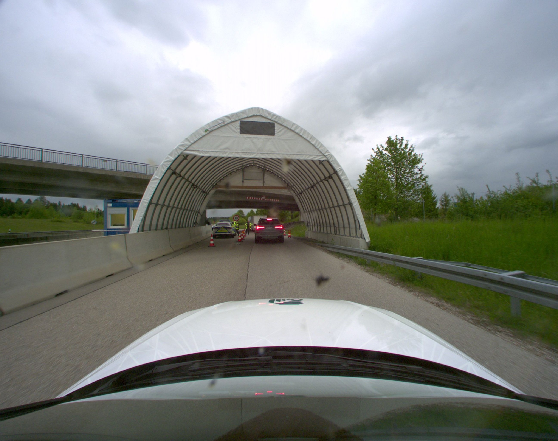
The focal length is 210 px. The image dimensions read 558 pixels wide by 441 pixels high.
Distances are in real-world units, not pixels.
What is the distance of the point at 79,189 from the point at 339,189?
2994cm

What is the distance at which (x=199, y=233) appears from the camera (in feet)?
54.4

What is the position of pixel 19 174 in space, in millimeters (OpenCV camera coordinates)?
(-23422, -3939, 18599)

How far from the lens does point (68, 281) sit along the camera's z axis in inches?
191

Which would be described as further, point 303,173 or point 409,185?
point 409,185

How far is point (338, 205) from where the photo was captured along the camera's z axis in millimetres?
12425

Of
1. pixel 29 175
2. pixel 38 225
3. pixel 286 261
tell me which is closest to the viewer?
pixel 286 261

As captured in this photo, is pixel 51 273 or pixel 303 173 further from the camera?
pixel 303 173

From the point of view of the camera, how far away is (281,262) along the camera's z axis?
750 cm

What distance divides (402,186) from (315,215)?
12.5 m

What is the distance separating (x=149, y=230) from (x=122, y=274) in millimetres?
4406

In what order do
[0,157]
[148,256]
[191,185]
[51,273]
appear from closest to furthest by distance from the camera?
[51,273] < [148,256] < [191,185] < [0,157]

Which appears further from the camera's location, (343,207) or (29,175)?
(29,175)

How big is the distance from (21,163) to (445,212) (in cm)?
3352

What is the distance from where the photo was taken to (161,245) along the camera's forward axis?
9.65 metres

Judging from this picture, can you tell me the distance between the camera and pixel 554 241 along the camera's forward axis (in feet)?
16.0

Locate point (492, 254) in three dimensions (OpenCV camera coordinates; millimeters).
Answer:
(5587, 916, 5563)

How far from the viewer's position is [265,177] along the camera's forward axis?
64.6 feet

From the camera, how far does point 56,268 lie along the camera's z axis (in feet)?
15.3

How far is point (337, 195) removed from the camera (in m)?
12.2

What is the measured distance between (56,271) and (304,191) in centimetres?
1469

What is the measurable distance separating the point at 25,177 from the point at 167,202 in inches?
734

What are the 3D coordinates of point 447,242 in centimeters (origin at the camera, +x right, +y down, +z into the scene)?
(522, 72, 663)
